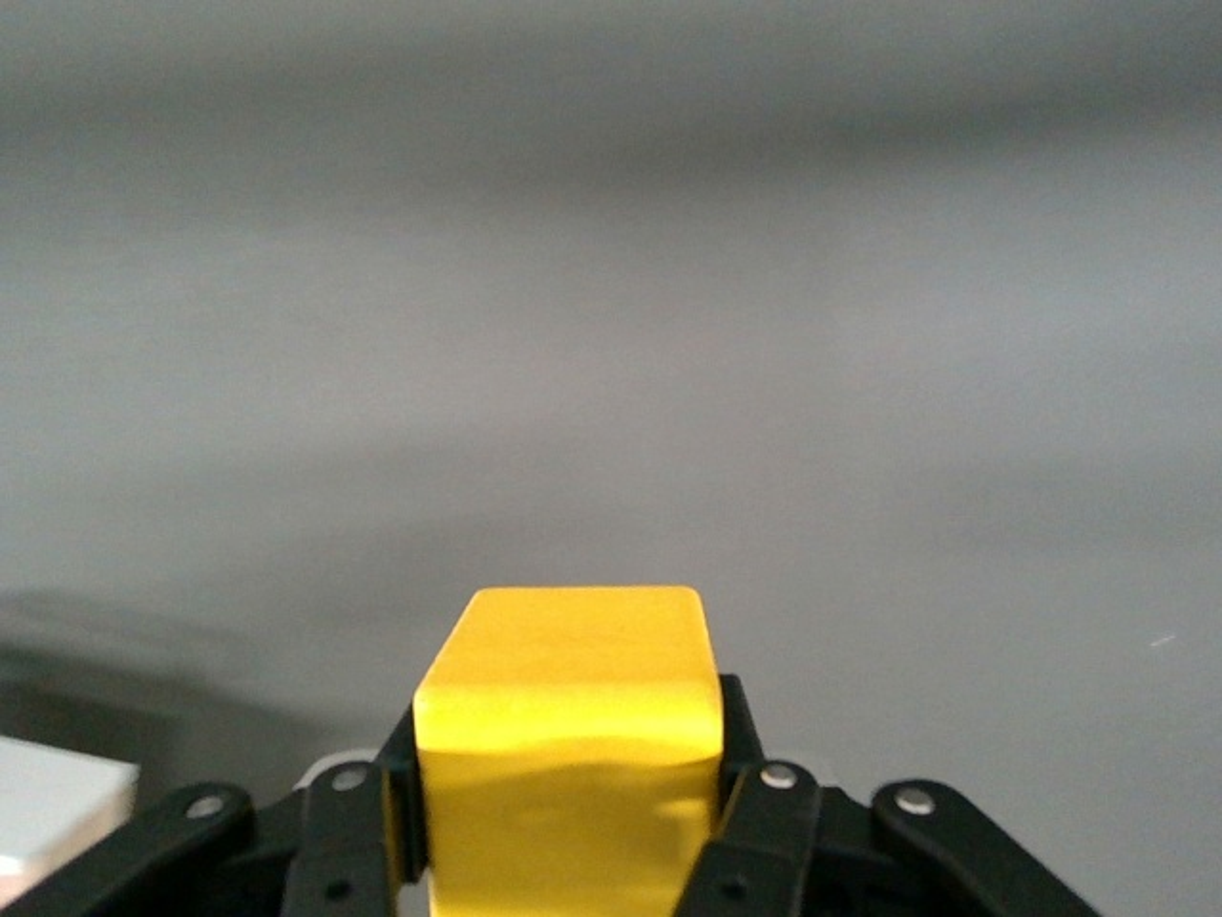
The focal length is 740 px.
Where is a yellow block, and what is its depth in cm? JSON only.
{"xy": [566, 705], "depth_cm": 11.9}
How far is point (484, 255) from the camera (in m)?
0.43
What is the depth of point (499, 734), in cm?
11.8
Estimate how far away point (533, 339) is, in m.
0.44
